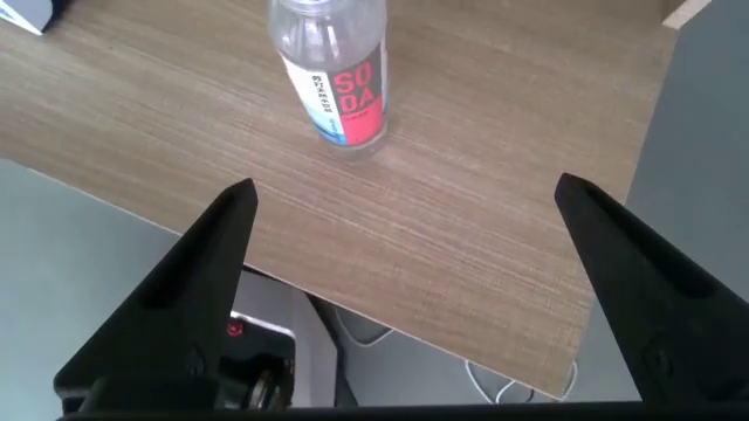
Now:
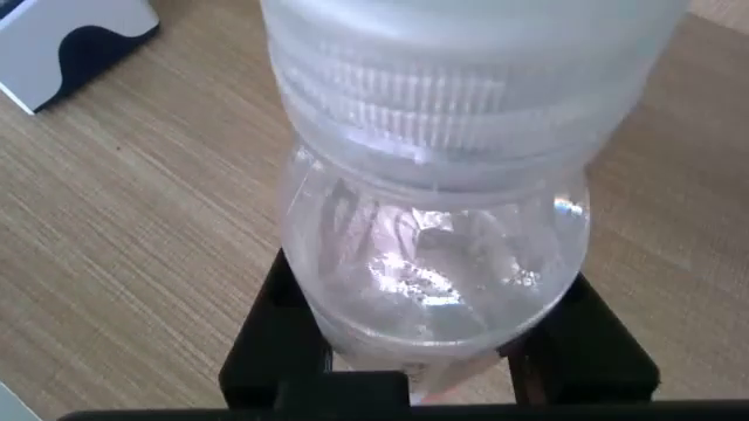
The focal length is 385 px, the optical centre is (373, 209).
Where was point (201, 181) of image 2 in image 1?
[176, 59]
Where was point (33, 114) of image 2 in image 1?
[41, 34]
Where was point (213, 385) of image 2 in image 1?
[219, 175]
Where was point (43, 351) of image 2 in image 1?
[114, 177]
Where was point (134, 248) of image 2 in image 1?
[145, 110]
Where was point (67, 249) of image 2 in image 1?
[103, 120]
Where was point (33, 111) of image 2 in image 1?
[41, 32]
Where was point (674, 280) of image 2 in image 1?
[499, 60]
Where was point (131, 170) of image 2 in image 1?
[125, 61]
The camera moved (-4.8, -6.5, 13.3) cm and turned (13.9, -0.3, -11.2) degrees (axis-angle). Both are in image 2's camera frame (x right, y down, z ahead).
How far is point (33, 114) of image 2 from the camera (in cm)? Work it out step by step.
Same point in image 1: (41, 34)
Lens distortion: small
Corrected for the turn = (41, 34) rotated by (-13.9, 0.3, 11.2) degrees = (102, 84)
Disparity in x = 102 − 33 = 69 px
Pixels from centre = 102 − 373 = -271 px
Depth = (focal length × move right − pixels from centre × move ahead) / disparity = (385 × (-4.8) − (-271) × 13.3) / 69 = (-1848 − (-3604.3)) / 69 = 1756.3 / 69 = 25.5 cm
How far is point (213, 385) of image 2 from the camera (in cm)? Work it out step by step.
Same point in image 1: (219, 175)
Lens distortion: small
Corrected for the turn = (219, 175) rotated by (-13.9, 0.3, 11.2) degrees = (222, 239)
Disparity in y = 239 − 385 = -146 px
Pixels from centre = 239 − 209 = 30 px
Depth = (focal length × move down − pixels from centre × move ahead) / disparity = (385 × (-6.5) − 30 × 13.3) / (-146) = (-2502.5 − 399) / (-146) = -2901.5 / (-146) = 19.9 cm
